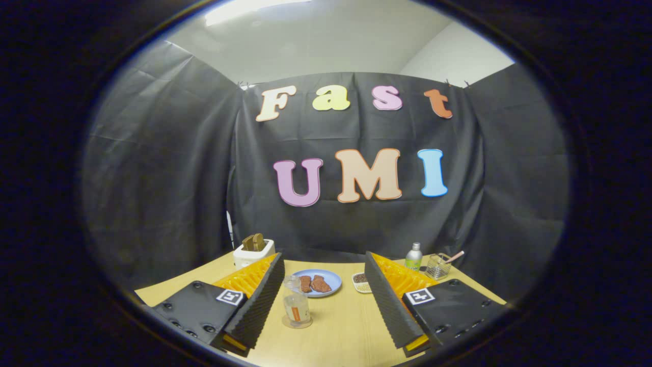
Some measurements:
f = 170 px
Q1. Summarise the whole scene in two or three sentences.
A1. A gripper with two ridged jaws is open over a light wooden table holding a toaster with bread, a blue plate of brown food, a clear glass and a bottle. Black cloth hangs around the table, and colourful letters on it spell "Fast UMI".

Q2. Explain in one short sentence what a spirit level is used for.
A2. A spirit level is used to check whether a surface is perfectly horizontal or vertical.

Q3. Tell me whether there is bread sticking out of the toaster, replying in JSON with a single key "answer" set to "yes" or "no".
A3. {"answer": "yes"}

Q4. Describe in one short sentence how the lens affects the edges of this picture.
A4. The wide-angle lens leaves a dark, rounded border around the scene.

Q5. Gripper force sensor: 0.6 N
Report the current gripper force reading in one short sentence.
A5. The gripper force reads 0.6 N.

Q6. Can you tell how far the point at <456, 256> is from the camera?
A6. About 48.2 centimetres.

